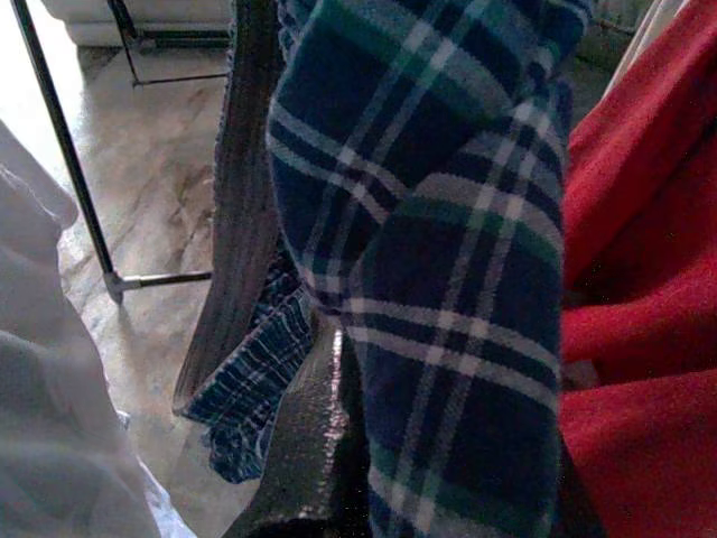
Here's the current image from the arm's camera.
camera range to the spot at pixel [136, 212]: 36.0 inches.
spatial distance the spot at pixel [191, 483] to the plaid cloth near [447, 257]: 29.0 inches.
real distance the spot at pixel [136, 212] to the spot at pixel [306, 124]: 38.1 inches.
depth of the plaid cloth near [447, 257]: 2.2 inches.
